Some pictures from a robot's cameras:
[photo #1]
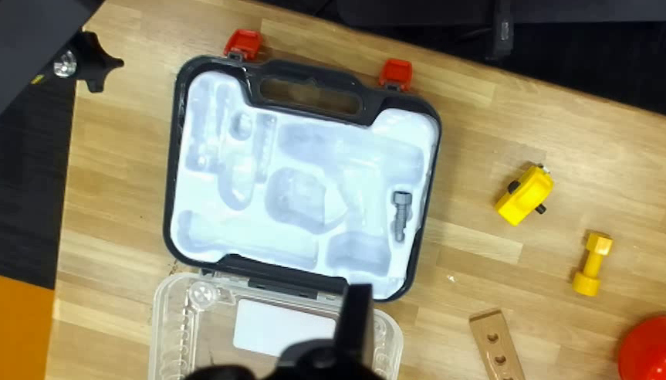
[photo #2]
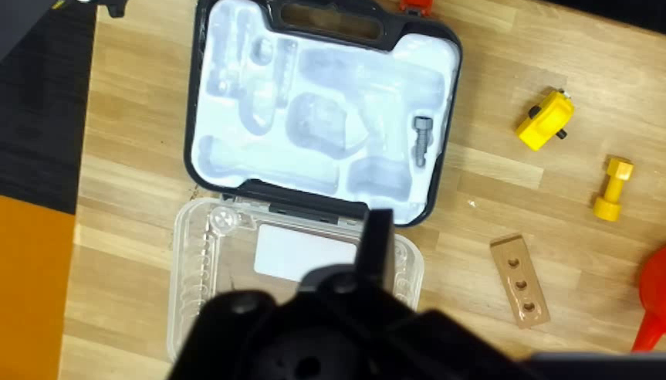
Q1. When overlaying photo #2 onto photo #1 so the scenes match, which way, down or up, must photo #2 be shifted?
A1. down

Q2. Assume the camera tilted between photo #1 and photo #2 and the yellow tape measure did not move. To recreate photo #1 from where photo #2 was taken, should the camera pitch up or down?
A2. up

